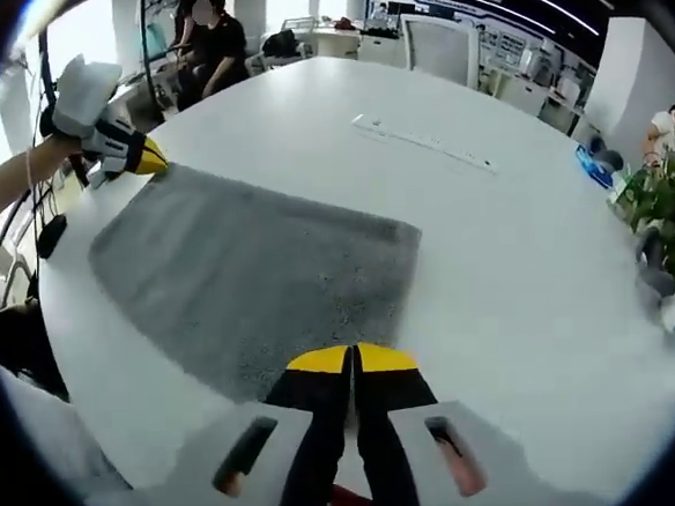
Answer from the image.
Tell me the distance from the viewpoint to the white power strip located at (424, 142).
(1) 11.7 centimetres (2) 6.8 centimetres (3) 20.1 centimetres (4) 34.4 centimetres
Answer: 4
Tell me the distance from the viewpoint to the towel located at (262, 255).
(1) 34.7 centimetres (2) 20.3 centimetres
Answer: 2
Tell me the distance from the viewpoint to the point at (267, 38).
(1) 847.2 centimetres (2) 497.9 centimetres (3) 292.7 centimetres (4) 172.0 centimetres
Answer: 4
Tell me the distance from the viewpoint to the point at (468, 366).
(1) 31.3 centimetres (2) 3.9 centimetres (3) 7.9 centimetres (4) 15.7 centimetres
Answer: 4
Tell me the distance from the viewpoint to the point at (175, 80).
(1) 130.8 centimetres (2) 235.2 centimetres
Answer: 1
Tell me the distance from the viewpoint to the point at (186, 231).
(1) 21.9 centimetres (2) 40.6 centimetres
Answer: 1
